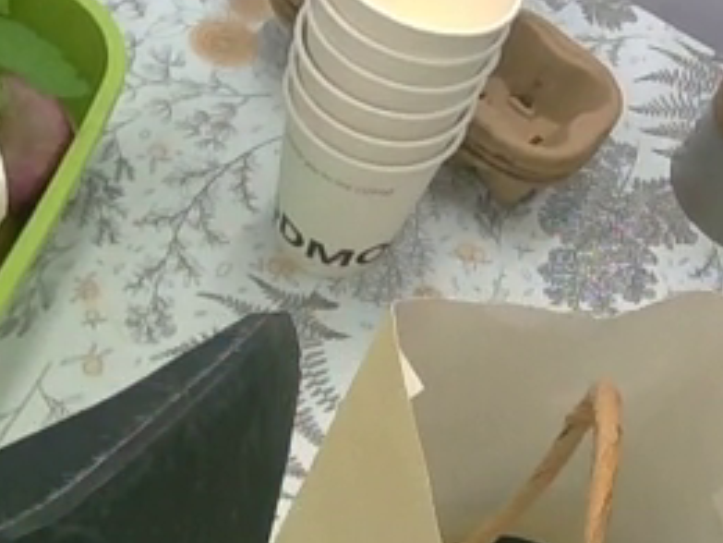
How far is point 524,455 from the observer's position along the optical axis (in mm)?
331

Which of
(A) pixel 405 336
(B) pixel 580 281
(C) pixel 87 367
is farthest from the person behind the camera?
(B) pixel 580 281

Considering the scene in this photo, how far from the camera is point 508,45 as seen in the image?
2.138 feet

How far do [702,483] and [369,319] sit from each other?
0.290 m

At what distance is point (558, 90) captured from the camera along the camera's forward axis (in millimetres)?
645

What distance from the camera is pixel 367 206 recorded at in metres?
0.532

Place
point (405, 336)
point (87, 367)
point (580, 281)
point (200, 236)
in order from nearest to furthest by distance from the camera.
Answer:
point (405, 336), point (87, 367), point (200, 236), point (580, 281)

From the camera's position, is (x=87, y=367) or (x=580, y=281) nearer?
(x=87, y=367)

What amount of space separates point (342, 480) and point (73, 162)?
10.53 inches

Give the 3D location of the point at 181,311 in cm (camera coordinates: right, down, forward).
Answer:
(-8.7, 1.9, 56.3)

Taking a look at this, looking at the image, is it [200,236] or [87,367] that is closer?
[87,367]

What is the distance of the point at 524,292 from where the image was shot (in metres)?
0.617

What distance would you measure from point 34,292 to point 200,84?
0.544 feet

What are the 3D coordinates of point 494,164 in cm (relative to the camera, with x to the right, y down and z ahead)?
(7.4, -5.9, 59.7)

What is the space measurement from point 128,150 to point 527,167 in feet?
0.707

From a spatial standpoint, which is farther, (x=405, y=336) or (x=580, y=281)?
(x=580, y=281)

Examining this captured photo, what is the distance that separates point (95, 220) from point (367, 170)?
15.9cm

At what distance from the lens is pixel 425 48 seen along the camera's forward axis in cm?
43.9

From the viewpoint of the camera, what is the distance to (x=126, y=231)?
58.3 cm

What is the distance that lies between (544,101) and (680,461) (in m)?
0.370

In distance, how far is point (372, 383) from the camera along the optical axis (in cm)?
26.5

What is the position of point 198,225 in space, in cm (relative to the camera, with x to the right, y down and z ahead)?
(-8.4, -2.5, 59.5)

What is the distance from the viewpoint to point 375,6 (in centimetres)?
42.9
